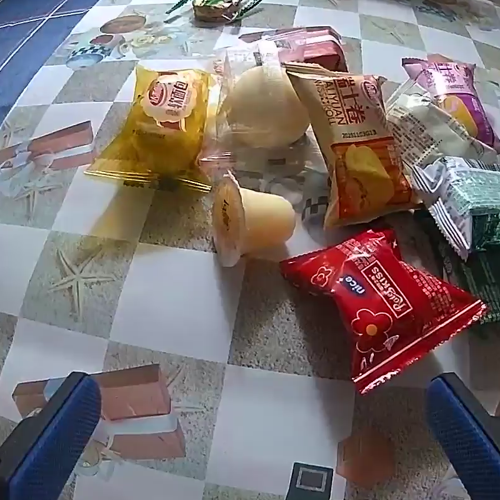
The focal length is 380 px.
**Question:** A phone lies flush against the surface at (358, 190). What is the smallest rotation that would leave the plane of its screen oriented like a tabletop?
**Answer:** 48 degrees

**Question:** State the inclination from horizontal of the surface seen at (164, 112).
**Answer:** 25 degrees

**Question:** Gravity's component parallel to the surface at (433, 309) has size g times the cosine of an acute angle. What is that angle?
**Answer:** 71 degrees

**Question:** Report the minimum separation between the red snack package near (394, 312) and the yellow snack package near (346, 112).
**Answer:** 1.2 cm

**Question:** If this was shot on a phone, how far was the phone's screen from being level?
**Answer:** 27 degrees

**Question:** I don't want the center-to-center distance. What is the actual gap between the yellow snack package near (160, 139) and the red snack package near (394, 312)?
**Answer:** 6.9 cm

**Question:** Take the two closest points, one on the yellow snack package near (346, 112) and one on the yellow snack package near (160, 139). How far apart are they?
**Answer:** 5.1 cm

